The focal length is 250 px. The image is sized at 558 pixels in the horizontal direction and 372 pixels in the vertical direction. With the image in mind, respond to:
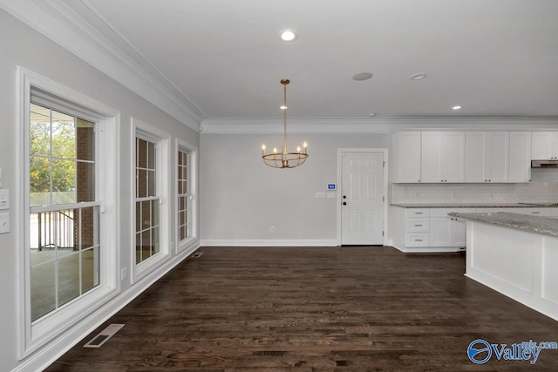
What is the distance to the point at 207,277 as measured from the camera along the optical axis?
3.64 m

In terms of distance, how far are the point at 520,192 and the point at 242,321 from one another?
247 inches

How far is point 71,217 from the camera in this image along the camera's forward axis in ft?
7.73

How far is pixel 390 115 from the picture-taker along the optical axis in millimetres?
5051

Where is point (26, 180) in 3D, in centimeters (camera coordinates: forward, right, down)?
(172, -171, -4)

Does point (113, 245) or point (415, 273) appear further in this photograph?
point (415, 273)

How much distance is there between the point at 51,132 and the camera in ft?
6.82

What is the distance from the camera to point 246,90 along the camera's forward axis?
3652mm

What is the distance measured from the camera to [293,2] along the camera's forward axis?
188 centimetres

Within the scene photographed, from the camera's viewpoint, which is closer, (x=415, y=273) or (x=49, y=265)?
(x=49, y=265)

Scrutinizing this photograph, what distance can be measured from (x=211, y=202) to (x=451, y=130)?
5.09m

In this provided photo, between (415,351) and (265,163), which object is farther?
(265,163)

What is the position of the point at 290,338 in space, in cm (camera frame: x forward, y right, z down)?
(221, 10, 133)

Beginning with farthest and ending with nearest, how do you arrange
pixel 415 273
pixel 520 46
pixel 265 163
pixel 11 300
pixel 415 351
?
pixel 265 163 > pixel 415 273 > pixel 520 46 > pixel 415 351 > pixel 11 300

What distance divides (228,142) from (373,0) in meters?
4.00

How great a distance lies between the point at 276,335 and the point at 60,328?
1.72 metres

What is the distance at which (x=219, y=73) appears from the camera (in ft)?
10.2

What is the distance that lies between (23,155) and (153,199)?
6.47 feet

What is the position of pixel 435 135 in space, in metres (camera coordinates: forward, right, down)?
(5.06, 3.12, -1.01)

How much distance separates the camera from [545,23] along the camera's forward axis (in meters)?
2.13

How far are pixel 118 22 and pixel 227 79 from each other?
135cm

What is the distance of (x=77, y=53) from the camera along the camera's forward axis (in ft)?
7.02

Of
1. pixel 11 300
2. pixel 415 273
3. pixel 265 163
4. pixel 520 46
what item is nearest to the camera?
pixel 11 300
